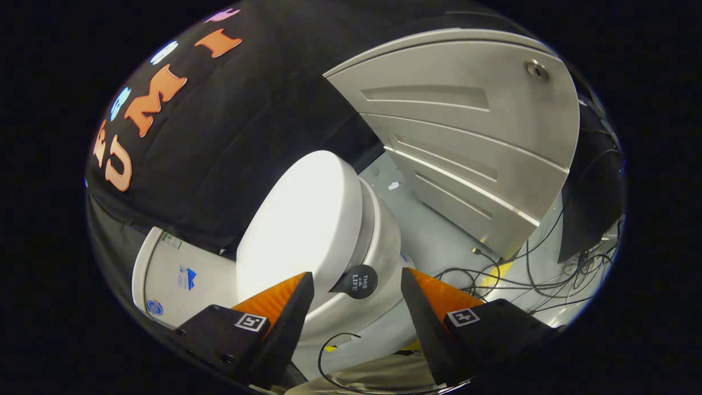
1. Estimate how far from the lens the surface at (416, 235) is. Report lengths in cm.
Its depth is about 56.7 cm.
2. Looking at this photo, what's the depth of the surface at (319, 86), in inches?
That's 29.1 in.
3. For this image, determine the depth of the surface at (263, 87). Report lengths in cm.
63.1 cm.
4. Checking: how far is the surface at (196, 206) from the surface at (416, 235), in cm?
~111.6 cm
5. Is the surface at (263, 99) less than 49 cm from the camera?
no
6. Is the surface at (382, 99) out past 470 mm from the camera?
no
